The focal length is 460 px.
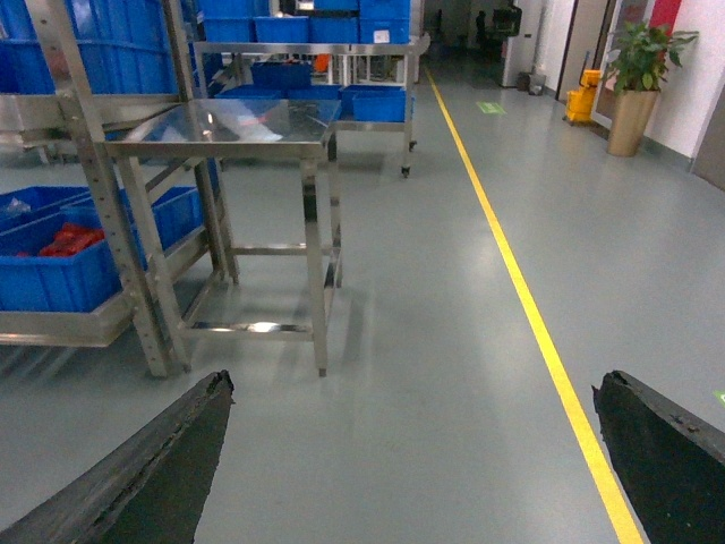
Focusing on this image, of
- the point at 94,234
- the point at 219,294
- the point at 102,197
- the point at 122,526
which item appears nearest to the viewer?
the point at 122,526

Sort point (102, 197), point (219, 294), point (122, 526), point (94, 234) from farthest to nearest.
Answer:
point (219, 294), point (94, 234), point (102, 197), point (122, 526)

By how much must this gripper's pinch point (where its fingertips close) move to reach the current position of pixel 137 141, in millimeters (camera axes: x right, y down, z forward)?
(-590, -375, 1032)

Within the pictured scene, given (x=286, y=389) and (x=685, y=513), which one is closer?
(x=685, y=513)

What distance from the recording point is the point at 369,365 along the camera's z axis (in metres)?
1.574

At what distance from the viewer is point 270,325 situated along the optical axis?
1.439m

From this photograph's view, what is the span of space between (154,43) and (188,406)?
1795 millimetres

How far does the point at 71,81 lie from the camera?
3.310 feet

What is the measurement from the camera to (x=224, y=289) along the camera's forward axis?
2006mm

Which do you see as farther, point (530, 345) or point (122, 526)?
point (530, 345)

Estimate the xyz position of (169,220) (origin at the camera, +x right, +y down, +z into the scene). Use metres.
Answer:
(-0.769, -0.236, 1.741)

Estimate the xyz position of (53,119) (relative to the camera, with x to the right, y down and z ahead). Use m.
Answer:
(-0.711, -0.366, 1.019)

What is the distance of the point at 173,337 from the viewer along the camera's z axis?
1454mm

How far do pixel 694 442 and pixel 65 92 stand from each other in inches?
50.44

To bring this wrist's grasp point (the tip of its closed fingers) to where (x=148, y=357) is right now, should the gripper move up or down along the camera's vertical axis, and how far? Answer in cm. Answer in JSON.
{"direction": "down", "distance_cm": 21.8}

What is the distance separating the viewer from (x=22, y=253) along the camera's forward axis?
4.609ft

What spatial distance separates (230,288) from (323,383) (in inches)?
30.01

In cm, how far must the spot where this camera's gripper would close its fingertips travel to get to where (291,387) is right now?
144.2

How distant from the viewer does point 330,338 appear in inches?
66.98

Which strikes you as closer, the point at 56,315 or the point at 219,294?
the point at 56,315

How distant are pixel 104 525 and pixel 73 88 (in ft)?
4.058

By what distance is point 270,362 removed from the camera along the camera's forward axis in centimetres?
158.3

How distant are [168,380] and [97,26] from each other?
1075 millimetres

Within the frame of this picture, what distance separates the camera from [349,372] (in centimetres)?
154.4

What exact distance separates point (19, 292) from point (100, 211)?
321mm

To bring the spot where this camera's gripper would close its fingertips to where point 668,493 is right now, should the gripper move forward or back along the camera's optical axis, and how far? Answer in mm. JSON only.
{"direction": "back", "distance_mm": 21}

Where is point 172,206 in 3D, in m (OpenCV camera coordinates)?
(-0.762, -0.290, 1.754)
